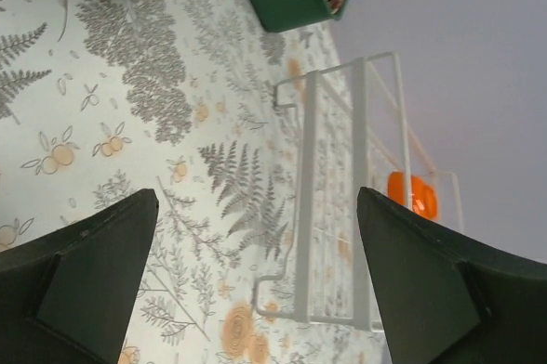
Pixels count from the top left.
Moving the gripper 5 inches ahead, are its fingertips left short of the green divided tray at (283, 10)?
(A) Yes (B) No
A
Which lateral direction increases the gripper's distance from the green divided tray at (283, 10)?
(A) right (B) left
B
